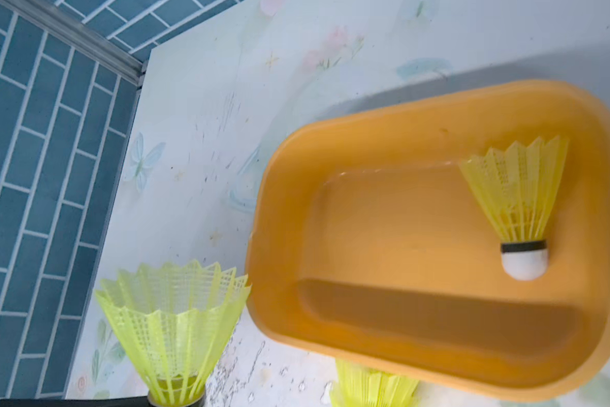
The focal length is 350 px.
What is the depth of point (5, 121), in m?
0.557
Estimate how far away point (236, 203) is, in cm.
42.6
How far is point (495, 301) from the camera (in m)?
0.242
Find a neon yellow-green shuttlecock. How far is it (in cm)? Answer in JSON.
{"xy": [375, 391], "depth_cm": 22.4}
